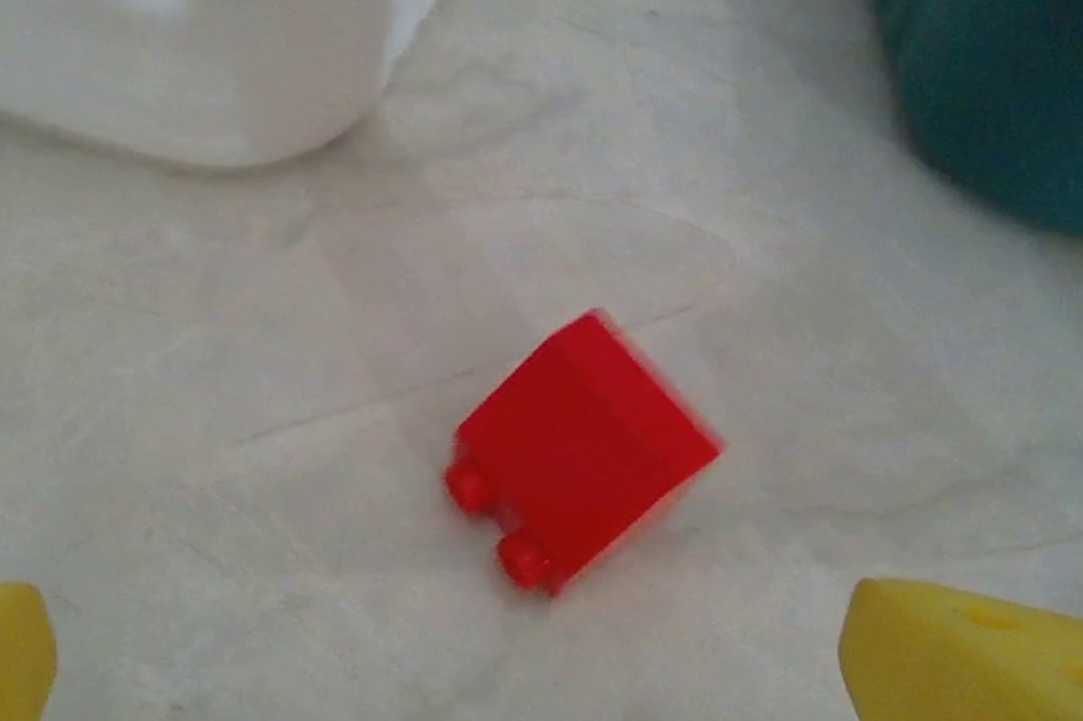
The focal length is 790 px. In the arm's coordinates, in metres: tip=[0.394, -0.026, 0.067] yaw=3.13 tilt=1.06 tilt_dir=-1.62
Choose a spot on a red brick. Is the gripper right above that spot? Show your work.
Red brick: at (582, 446)
Spot straight below the gripper: (427, 696)
Error right in the image: about 0.024 m
Error up in the image: about 0.032 m
Image right, in the arm's axes = (cos(yaw), sin(yaw)) = (cos(3.13), sin(3.13)) = (-1.000, 0.012)
Image up, in the arm's axes = (-sin(yaw), cos(yaw)) = (-0.012, -1.000)
Move = error right * image right + error up * image up = 0.024 * (-1.000, 0.012) + 0.032 * (-0.012, -1.000) = (-0.024, -0.032) m
New position = tip + move = (0.394, -0.026) + (-0.024, -0.032) = (0.370, -0.058) m
Length of the move = sqrt((-0.024)^2 + (-0.032)^2) = 0.040 m
Lined up (within 0.02 m)? 0.040 >= 0.02, so no
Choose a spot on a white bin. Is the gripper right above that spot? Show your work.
White bin: at (190, 61)
Spot straight below the gripper: (427, 696)
Error right in the image: about -0.047 m
Error up in the image: about 0.103 m
Image right, in the arm's axes = (cos(yaw), sin(yaw)) = (cos(3.13), sin(3.13)) = (-1.000, 0.012)
Image up, in the arm's axes = (-sin(yaw), cos(yaw)) = (-0.012, -1.000)
Move = error right * image right + error up * image up = -0.047 * (-1.000, 0.012) + 0.103 * (-0.012, -1.000) = (0.046, -0.104) m
New position = tip + move = (0.394, -0.026) + (0.046, -0.104) = (0.440, -0.130) m
Length of the move = sqrt(0.046^2 + (-0.104)^2) = 0.114 m
Lined up (within 0.02 m)? 0.114 >= 0.02, so no
